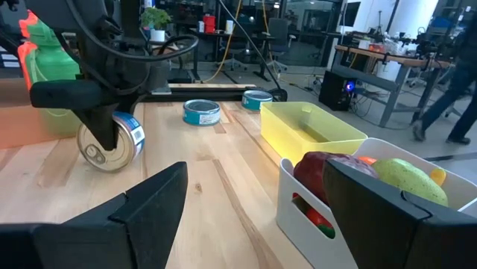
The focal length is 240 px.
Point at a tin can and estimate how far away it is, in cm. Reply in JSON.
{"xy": [254, 97], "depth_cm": 66.2}
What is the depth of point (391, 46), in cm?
301.5
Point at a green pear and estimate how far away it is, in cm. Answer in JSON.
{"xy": [398, 172], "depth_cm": 23.8}
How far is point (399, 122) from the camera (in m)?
3.336
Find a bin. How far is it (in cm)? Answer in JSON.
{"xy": [291, 131], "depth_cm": 39.9}
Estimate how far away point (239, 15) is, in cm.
403.7
